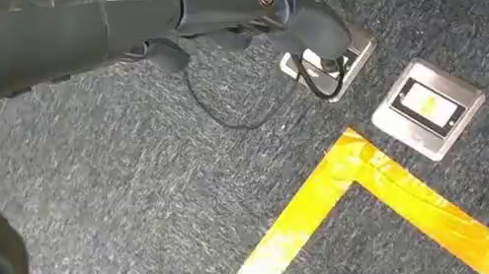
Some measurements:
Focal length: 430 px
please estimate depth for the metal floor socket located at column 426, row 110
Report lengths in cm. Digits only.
62.6

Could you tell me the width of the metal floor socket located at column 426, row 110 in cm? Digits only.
11.8

